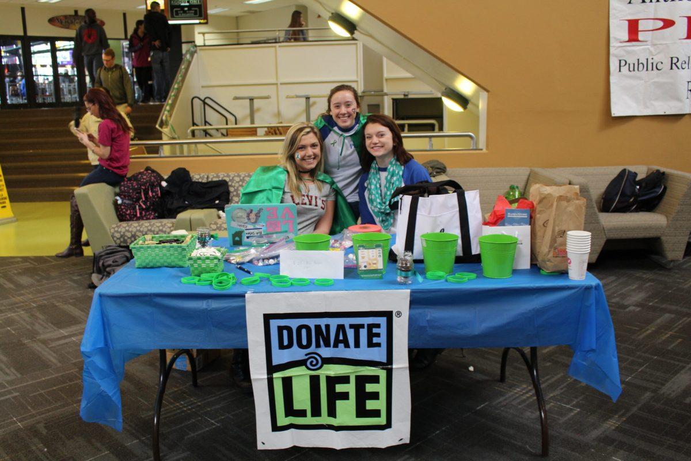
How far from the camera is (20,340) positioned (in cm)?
360

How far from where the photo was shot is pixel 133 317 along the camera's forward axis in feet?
6.93

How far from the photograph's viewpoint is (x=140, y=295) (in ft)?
6.85

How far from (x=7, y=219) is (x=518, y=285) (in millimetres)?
7185

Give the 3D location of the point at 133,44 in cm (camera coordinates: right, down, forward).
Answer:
(-369, -324, 1077)

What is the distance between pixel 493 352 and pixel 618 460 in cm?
105

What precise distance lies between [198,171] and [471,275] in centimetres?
394

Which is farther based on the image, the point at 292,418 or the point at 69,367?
the point at 69,367

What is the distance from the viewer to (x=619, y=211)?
4.92 metres

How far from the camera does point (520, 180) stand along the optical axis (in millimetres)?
5277

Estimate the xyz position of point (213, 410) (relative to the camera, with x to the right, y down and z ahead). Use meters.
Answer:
(-0.58, 0.79, 2.71)

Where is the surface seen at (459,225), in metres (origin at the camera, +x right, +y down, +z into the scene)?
(0.42, -0.02, 2.26)

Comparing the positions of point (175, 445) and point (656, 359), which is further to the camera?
point (656, 359)

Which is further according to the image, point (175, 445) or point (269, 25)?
point (269, 25)

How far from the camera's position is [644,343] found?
3.32 m

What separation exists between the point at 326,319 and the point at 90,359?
0.79 metres

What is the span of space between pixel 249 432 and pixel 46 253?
4126 mm

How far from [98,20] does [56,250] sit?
7.75 metres

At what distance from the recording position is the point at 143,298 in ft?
6.86

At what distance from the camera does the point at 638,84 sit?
17.6ft

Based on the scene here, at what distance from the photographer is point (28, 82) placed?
1487 centimetres

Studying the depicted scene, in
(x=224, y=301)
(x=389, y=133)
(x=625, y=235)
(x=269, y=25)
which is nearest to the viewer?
(x=224, y=301)

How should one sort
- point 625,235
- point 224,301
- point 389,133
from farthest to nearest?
point 625,235 → point 389,133 → point 224,301
